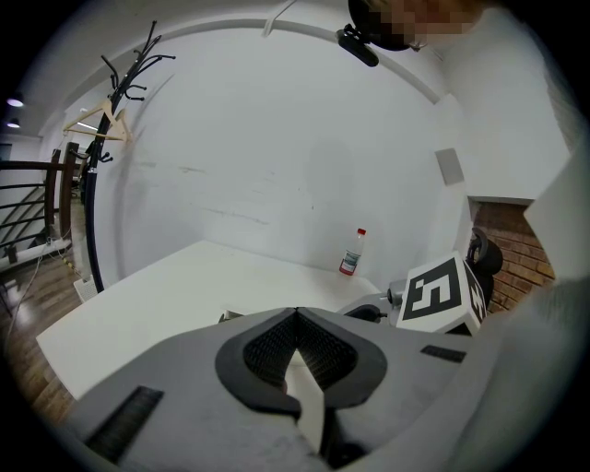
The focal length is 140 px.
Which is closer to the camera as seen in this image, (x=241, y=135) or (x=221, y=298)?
(x=221, y=298)

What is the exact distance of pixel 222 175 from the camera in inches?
21.27

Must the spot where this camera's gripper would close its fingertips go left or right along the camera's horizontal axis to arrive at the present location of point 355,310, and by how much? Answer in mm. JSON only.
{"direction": "right", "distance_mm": 78}

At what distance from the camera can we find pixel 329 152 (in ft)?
1.850

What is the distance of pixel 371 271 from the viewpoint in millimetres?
683

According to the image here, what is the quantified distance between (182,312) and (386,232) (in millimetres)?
842

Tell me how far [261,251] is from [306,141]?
20.88 inches

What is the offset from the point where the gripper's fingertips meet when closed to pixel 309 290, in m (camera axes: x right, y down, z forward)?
(0.036, 0.126, 0.317)

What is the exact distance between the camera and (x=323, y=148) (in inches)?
21.98

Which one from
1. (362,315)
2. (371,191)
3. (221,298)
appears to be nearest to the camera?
(362,315)

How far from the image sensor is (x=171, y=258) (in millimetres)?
342

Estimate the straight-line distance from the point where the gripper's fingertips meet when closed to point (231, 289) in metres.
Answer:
0.284

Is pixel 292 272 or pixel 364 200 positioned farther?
pixel 364 200

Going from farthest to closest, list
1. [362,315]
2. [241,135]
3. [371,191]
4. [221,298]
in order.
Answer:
[371,191] > [241,135] > [221,298] > [362,315]

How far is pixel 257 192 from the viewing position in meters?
0.567

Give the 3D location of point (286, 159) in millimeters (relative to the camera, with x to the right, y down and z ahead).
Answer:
(-40, -323, 554)

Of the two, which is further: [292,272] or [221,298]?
[292,272]

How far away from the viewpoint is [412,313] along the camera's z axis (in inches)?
3.40

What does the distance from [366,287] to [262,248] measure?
501 mm

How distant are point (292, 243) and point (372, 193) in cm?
46.0

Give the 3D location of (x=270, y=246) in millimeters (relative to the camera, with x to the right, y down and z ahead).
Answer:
(-111, 52, 610)

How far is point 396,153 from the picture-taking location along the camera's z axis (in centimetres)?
59.1

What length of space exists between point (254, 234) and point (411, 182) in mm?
888

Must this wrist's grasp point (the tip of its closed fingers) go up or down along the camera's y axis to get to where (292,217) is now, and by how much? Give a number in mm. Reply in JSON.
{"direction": "up", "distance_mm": 131}

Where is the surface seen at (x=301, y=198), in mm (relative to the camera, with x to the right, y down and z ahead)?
(27, -157, 589)

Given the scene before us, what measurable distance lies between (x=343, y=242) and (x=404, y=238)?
1.290 feet

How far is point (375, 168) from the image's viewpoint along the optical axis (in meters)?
0.595
